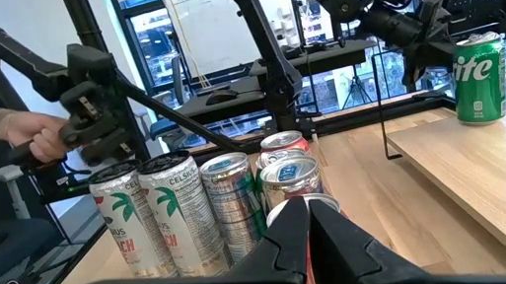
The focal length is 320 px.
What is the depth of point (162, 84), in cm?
369.7
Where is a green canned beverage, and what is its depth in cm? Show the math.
Position in the image: (479, 76)
Opposite edges: (478, 35), (480, 123)
Apparent span = √((480 - 478)² + (123 - 35)²) = 88 px
Real span ≈ 12.8 cm
Distance = focal length · real span / apparent span = 320 · 12.8 / 88 = 46.5 cm
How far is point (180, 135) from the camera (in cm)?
318.2
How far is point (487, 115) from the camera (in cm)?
46.9
